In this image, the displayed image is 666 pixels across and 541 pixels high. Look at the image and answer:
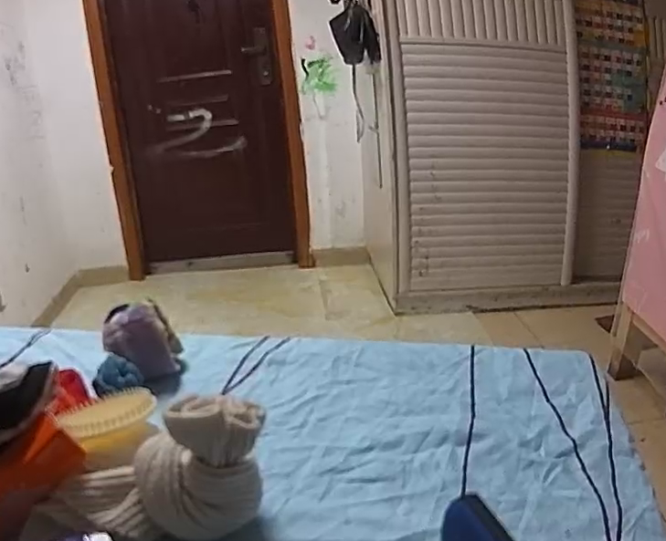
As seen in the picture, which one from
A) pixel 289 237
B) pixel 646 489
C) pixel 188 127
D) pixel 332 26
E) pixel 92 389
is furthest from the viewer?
pixel 289 237

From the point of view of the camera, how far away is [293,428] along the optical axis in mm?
335

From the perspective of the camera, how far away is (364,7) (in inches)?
74.04

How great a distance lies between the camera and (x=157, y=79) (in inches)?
96.70

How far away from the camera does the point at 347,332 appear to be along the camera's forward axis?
2109 millimetres

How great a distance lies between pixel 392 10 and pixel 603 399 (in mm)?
1792

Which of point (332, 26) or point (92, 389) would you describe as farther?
point (332, 26)

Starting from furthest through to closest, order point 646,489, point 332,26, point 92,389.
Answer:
point 332,26
point 92,389
point 646,489

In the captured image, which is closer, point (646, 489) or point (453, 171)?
point (646, 489)

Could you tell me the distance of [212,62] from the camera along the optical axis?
2.461 meters

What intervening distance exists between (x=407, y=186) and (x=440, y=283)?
416 millimetres

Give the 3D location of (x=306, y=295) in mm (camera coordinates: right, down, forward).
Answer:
(-114, 106, 2428)

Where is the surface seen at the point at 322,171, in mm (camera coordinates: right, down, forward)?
(-42, -469, 2662)

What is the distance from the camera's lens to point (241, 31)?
242.3 centimetres

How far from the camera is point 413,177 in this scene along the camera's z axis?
2062 millimetres

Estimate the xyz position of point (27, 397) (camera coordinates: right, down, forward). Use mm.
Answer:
(-148, 60, 240)

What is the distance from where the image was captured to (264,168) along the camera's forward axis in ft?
8.667

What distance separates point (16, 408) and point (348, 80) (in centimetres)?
247.3

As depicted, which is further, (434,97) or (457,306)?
(457,306)

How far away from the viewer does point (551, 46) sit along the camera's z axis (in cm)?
192.8

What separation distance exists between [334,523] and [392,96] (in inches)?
73.43

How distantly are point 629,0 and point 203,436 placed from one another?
249.2cm

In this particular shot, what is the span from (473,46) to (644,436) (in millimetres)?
1405
